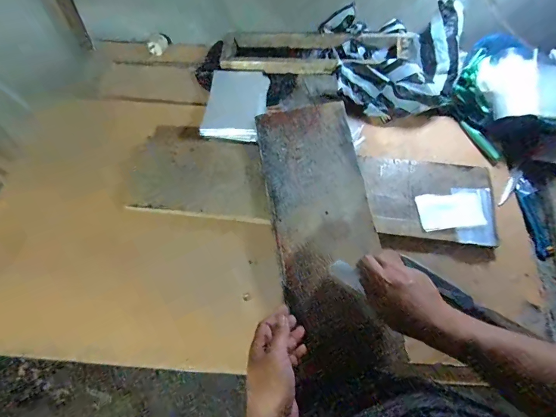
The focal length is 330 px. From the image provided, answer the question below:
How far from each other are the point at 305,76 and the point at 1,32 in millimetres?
841

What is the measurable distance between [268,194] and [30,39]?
87.5cm

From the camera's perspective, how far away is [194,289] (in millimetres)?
654

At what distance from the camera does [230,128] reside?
2.212 ft

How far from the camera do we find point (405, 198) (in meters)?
0.613

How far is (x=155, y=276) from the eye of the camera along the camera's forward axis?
637 mm

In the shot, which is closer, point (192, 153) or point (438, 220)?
point (438, 220)

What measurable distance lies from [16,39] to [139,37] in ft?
1.312

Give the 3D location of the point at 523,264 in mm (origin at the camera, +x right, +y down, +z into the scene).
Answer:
(449, 102, 597)

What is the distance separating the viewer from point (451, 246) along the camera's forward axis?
1.939ft

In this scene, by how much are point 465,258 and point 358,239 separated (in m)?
0.202

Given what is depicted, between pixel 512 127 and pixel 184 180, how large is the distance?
2.160ft

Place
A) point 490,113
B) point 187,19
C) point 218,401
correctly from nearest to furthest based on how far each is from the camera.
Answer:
point 218,401 < point 490,113 < point 187,19

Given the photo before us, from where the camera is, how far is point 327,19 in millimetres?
723

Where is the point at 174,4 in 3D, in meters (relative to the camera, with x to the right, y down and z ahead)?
(-0.242, -0.479, 0.763)

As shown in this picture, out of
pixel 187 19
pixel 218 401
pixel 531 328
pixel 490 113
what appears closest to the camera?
pixel 218 401

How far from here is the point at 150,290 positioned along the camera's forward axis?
24.71 inches

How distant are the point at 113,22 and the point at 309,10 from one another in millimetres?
465

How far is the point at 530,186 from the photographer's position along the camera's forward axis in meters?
0.643

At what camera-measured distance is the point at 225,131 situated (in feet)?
2.208

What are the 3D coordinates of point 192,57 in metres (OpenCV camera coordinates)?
(-0.208, -0.370, 0.796)

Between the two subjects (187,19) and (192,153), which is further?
(187,19)

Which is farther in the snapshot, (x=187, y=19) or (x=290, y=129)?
(x=187, y=19)
